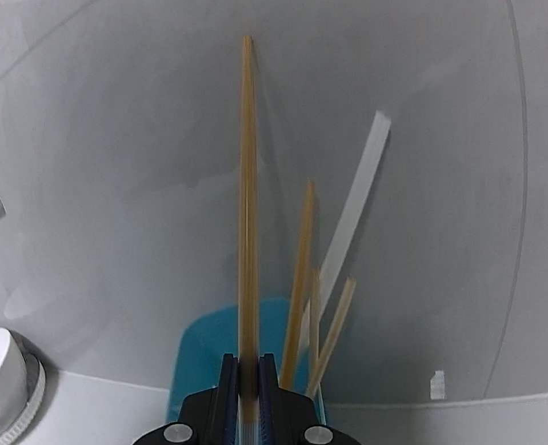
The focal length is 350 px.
**Say which is nearer to the lens: the blue utensil holder located at (203, 359) or pixel (234, 421). Format: JSON**
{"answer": "pixel (234, 421)"}

**Which is nearer in depth, pixel (166, 195) or the held chopstick located at (247, 205)? Format: JSON**
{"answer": "held chopstick located at (247, 205)"}

**Quick sanity check: the glossy wall tiles located at (414, 79) more than 7 centimeters out from the camera? Format: JSON**
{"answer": true}

